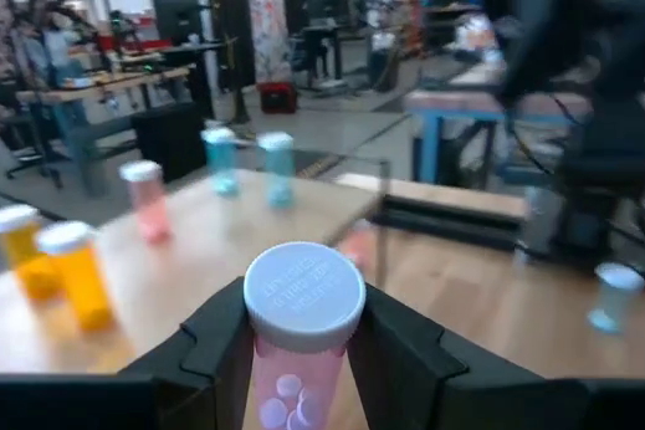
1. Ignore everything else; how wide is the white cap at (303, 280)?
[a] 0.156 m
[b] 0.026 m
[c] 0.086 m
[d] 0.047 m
b
